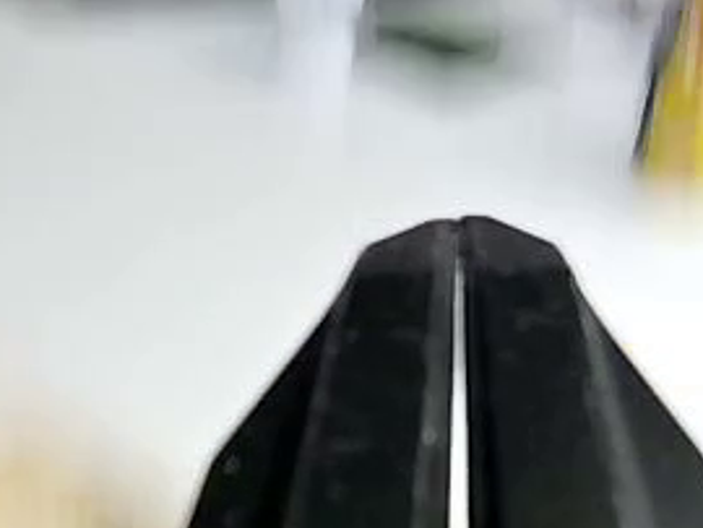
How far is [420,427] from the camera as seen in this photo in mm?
65

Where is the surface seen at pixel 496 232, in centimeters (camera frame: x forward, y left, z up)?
(8.9, -1.7, 0.4)

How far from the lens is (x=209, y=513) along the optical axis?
66mm

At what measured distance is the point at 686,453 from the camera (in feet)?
0.207

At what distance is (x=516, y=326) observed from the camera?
0.072 m

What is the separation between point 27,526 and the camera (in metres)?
0.258

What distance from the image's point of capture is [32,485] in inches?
10.68

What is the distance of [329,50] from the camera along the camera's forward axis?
74.5 centimetres

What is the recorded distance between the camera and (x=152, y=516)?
0.265 metres

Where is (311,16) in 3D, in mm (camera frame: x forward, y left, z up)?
(711, 36, 225)

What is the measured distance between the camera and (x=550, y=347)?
70 millimetres
